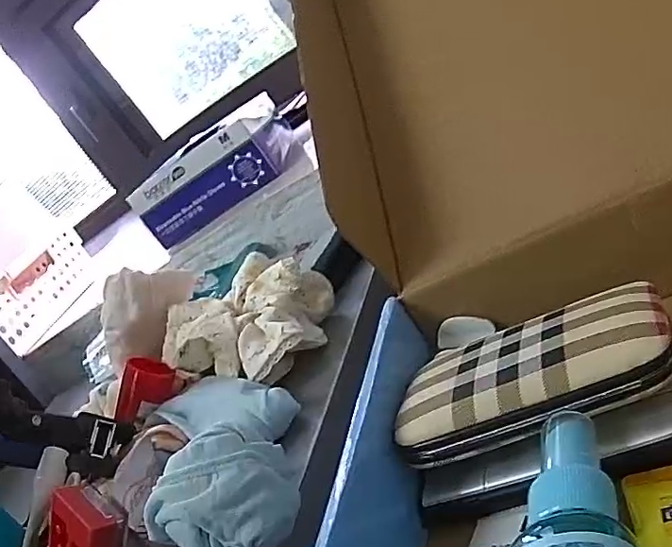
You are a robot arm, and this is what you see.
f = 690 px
**is the spot at (166, 58) behind the spot at (522, 408) depth-wise**
yes

**Is the spot at (628, 186) farther from the camera than the spot at (14, 279), or is it the other way around?**
the spot at (14, 279)

**What distance is the spot at (606, 182) from the camera at?**
roughly 11.1 inches

**What's the camera's distance to the spot at (559, 20)?**
roughly 13.0 inches

